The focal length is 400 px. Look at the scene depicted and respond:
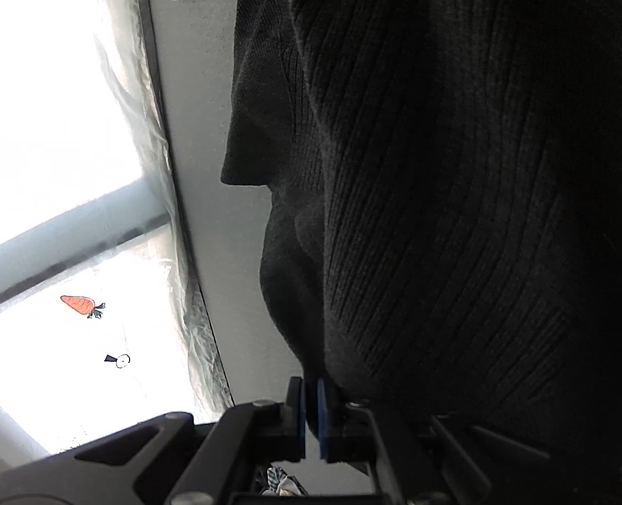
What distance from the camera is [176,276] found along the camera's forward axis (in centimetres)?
55.2

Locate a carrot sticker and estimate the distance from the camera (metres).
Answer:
(81,304), 0.469 metres

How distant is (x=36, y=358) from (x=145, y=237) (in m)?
0.23

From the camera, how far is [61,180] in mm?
374

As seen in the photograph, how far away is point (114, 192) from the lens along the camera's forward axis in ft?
1.39

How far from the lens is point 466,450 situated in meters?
0.07

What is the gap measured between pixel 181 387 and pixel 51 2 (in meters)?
0.65

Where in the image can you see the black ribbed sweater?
[496, 154]

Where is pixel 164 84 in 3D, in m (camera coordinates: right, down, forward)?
(-0.148, -0.173, 0.369)

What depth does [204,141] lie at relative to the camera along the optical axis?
339 millimetres

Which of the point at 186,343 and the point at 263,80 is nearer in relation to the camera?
the point at 263,80

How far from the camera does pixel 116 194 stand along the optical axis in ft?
1.40

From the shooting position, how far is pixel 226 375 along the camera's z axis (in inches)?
26.77

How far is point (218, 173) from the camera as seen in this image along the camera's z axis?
1.113 ft

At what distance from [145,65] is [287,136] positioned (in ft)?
0.91

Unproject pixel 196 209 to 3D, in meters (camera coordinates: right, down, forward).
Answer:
(-0.124, -0.047, 0.429)

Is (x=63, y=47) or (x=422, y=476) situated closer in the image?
(x=422, y=476)

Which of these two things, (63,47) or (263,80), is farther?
(63,47)

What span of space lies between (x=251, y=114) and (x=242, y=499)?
169mm
